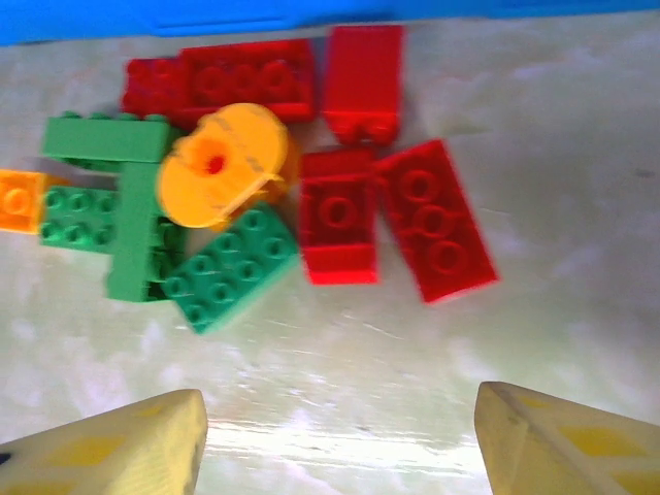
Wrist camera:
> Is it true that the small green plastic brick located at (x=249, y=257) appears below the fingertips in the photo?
no
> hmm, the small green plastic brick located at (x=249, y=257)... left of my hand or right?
left
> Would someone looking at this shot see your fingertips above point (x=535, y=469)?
yes
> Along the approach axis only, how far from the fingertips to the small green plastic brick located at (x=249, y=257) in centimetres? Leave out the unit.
9
